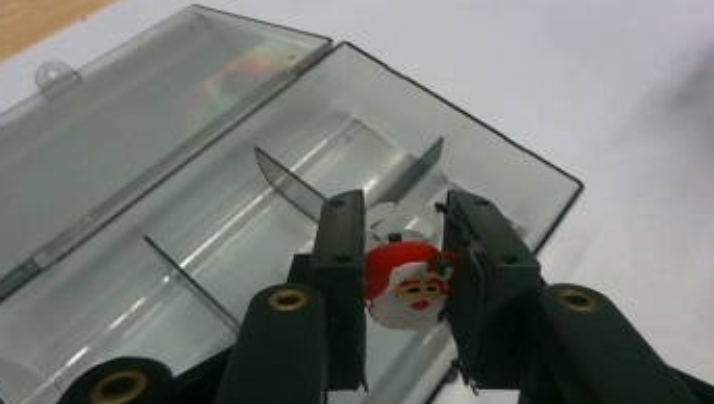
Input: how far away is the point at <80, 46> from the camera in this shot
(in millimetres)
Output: 268 mm.
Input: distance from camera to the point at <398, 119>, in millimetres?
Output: 223 mm.
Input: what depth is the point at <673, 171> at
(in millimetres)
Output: 231 mm.
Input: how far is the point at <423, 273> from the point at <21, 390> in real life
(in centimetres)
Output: 14.8 cm.
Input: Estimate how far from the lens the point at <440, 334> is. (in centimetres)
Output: 18.3 cm.
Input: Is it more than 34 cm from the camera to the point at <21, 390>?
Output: No.
